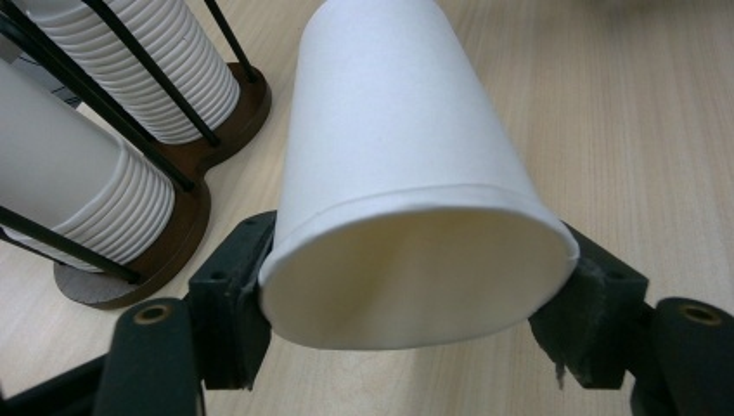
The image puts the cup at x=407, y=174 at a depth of 5.5 cm.
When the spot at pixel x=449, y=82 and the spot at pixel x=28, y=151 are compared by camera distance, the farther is the spot at pixel x=28, y=151.
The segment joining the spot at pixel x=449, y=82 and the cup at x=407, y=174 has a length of 2.8 cm.
